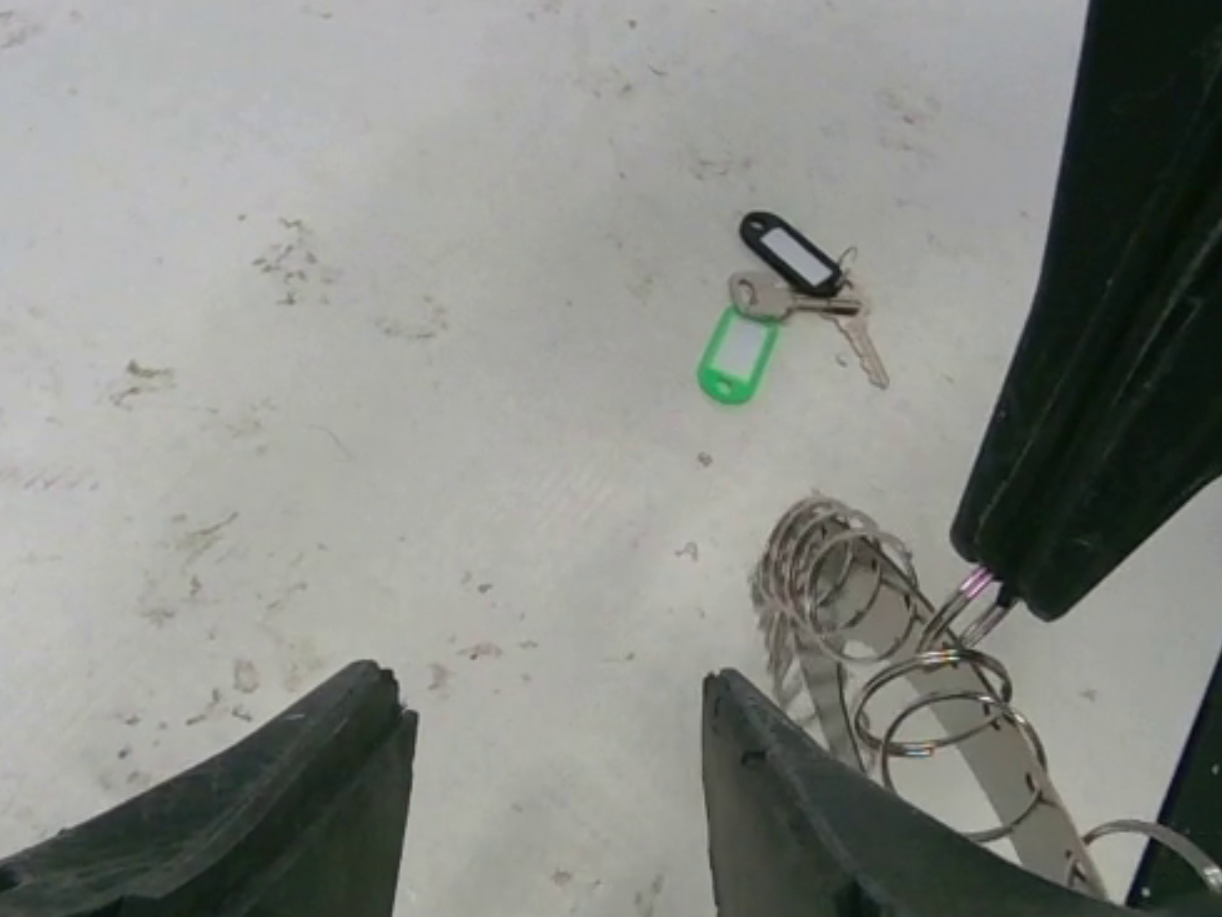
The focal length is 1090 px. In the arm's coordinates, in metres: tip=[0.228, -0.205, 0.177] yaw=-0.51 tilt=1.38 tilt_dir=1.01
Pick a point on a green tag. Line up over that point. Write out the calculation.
Green tag: at (740, 348)
Where the gripper would land: (424, 904)
Gap right in the picture: about 0.101 m
Gap up in the picture: about 0.204 m
Picture right, in the arm's axes = (cos(yaw), sin(yaw)) = (cos(-0.51), sin(-0.51)) = (0.873, -0.488)
Picture up, in the arm's axes = (-sin(yaw), cos(yaw)) = (0.488, 0.873)
Move = gap right * picture right + gap up * picture up = 0.101 * (0.873, -0.488) + 0.204 * (0.488, 0.873) = (0.188, 0.129) m
New position = tip + move = (0.228, -0.205) + (0.188, 0.129) = (0.416, -0.076) m
Length of the move = sqrt(0.188^2 + 0.129^2) = 0.228 m
Lined up before the move (within 0.02 m)? 0.228 >= 0.02, so no
